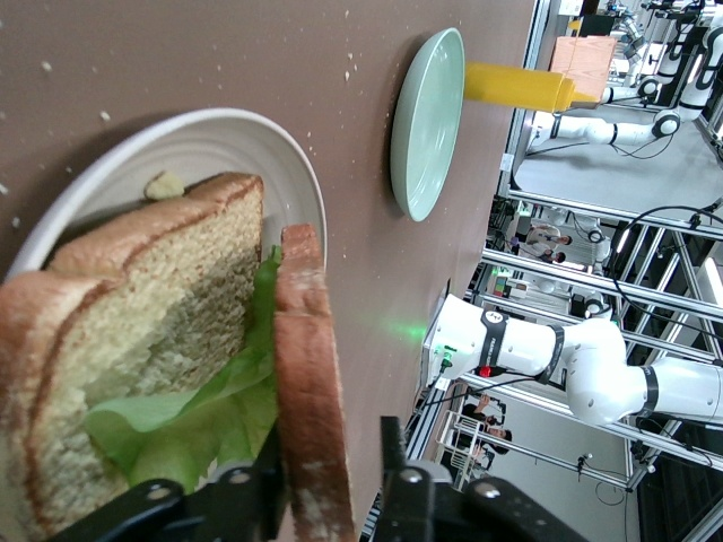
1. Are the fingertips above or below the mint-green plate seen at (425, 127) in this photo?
below
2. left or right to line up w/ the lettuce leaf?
left
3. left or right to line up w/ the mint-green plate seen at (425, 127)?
right
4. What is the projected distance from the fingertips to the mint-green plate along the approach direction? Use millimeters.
349
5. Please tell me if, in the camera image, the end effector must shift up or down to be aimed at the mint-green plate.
up
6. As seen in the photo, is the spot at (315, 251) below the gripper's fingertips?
no
